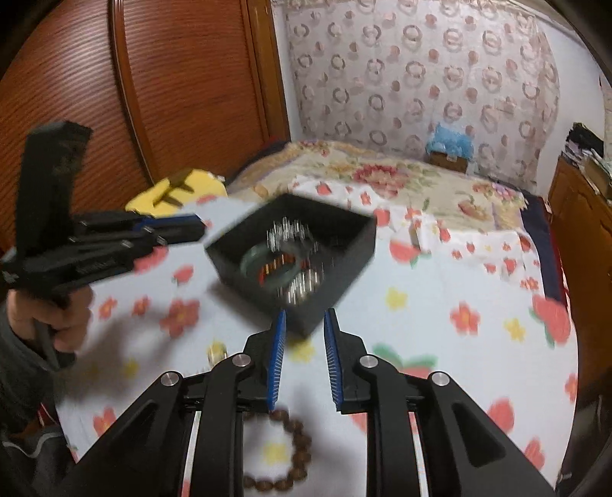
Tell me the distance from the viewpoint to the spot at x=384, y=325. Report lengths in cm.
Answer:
20.1 cm
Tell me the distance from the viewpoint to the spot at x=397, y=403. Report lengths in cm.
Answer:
5.7 cm
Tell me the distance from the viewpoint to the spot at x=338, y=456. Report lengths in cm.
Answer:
12.4 cm
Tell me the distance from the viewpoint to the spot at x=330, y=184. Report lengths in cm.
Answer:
94.4 cm
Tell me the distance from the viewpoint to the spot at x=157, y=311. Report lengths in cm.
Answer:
24.3 cm
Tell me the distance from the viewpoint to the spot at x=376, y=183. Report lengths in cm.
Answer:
98.3 cm
